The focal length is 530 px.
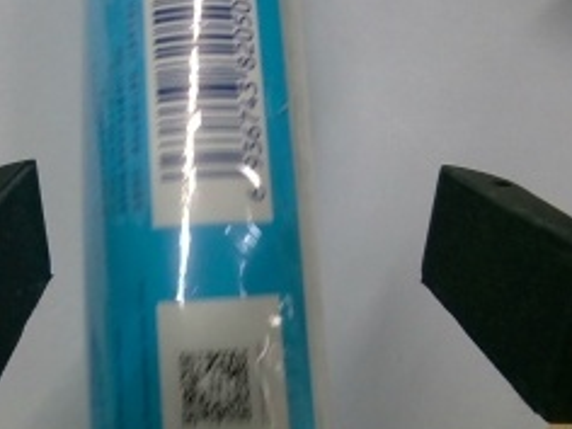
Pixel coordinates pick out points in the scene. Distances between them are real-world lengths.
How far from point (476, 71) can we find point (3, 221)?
0.16 meters

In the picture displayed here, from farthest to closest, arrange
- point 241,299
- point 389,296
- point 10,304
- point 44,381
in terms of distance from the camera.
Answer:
1. point 389,296
2. point 44,381
3. point 241,299
4. point 10,304

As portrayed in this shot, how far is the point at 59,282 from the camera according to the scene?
15.6 centimetres

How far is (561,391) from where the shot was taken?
8.1 centimetres

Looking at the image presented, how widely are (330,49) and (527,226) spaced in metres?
0.11

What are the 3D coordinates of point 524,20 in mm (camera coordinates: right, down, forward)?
(82, -68, 197)

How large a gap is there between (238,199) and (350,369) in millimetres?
83

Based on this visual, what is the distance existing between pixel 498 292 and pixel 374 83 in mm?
106

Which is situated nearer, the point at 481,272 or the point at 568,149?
the point at 481,272

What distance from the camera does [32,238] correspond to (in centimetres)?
9.2

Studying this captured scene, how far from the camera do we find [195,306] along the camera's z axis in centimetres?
10.4

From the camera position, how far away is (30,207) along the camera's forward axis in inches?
3.60

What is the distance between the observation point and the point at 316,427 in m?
0.11

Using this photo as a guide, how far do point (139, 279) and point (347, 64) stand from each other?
4.38 inches

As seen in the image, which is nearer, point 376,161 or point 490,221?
point 490,221

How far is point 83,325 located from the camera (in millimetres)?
156

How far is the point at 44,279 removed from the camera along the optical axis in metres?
0.10

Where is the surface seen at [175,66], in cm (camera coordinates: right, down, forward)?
(-2.4, -3.2, 11.2)

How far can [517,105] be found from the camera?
0.19 metres

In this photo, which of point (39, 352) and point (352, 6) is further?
point (352, 6)

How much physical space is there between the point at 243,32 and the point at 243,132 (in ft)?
0.08

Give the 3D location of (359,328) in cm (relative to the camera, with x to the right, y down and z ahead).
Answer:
(2.2, 3.5, 17.0)

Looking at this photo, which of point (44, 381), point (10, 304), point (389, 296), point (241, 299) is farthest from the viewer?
point (389, 296)
